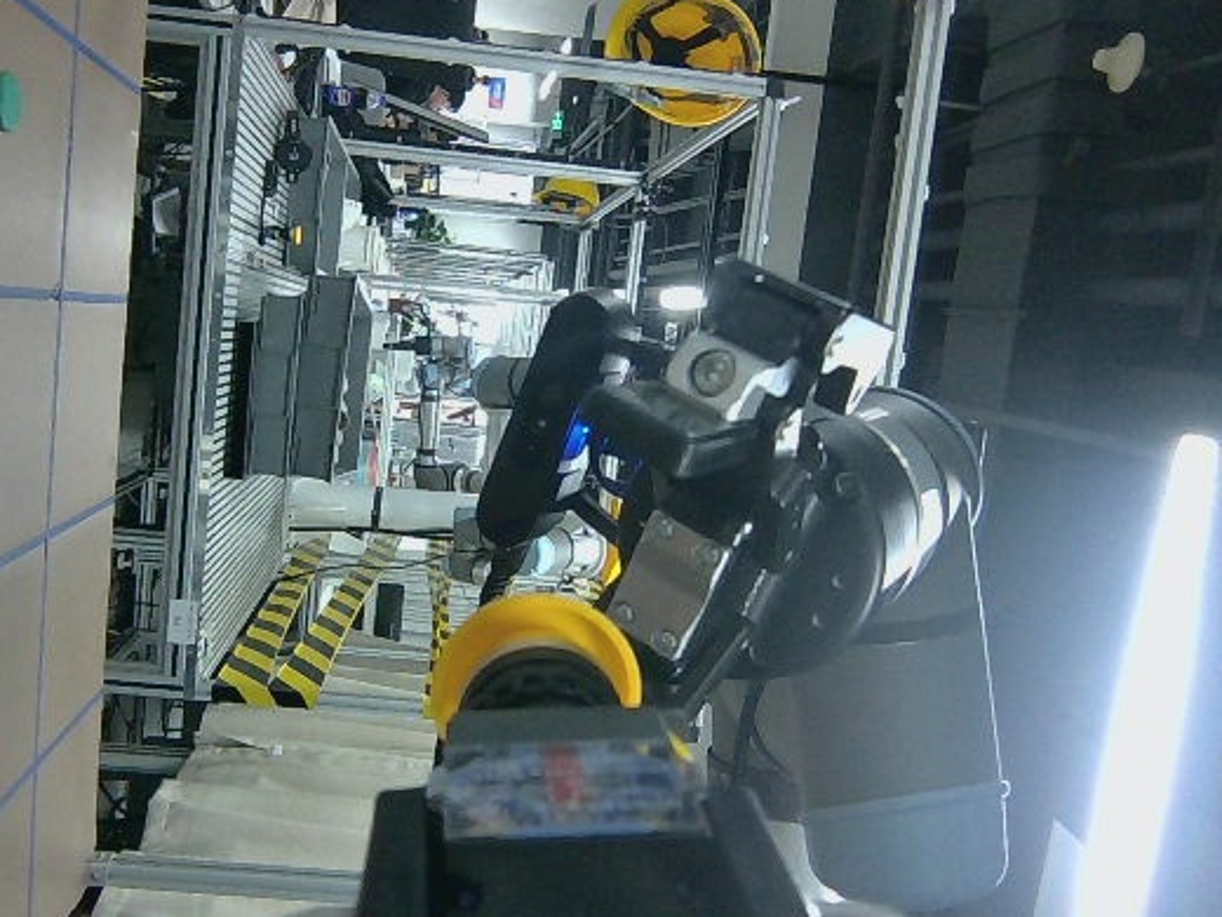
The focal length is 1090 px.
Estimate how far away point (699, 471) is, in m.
0.216
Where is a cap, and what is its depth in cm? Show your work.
Location: (3, 102)
Edges: (3, 71), (3, 130)
Apparent size = 130 - 71 = 59 px
Physical size ≈ 3.6 cm
Depth = focal length × physical size / apparent size = 1090 × 3.6 / 59 = 66.5 cm
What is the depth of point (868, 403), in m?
0.365
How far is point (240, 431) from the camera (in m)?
2.127
